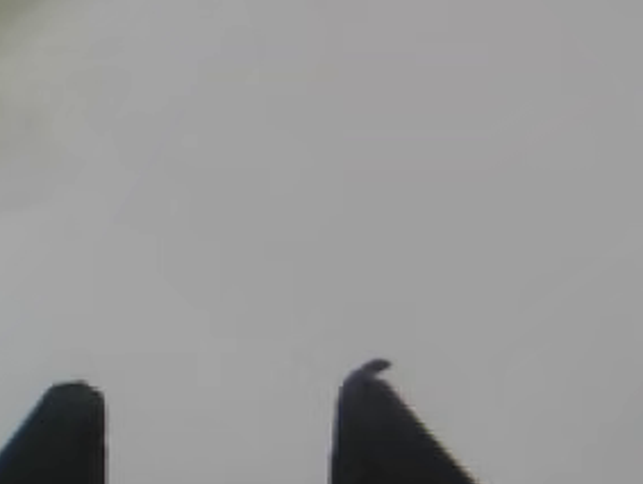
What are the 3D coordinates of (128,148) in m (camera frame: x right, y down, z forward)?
(-0.078, -0.037, 0.444)

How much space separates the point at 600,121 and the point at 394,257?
0.394 ft

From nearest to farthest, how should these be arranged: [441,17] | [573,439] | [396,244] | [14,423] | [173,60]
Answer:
[14,423], [573,439], [396,244], [173,60], [441,17]

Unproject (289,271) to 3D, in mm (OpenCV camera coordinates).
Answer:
(-12, 11, 421)

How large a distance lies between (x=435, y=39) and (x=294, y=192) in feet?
0.36

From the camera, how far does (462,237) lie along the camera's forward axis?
44.1 centimetres

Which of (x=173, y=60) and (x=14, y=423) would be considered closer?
(x=14, y=423)

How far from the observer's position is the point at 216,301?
408 mm

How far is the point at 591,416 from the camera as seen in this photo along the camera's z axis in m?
0.40

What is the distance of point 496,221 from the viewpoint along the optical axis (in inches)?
17.65

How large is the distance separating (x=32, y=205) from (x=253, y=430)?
12.3cm

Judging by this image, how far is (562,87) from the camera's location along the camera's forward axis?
496 mm

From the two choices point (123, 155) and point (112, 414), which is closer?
point (112, 414)

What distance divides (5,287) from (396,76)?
19.3 cm

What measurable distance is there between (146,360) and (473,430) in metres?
0.11

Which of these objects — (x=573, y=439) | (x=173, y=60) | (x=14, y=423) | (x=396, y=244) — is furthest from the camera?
(x=173, y=60)

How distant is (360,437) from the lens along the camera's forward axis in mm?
106

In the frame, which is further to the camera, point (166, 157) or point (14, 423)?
point (166, 157)

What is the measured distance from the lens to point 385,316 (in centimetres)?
41.5

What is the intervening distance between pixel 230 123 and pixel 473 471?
168 mm

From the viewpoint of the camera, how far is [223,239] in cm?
42.4

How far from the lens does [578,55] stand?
1.669 ft

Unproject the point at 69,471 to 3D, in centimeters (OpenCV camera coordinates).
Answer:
(-2.2, 2.0, 9.6)
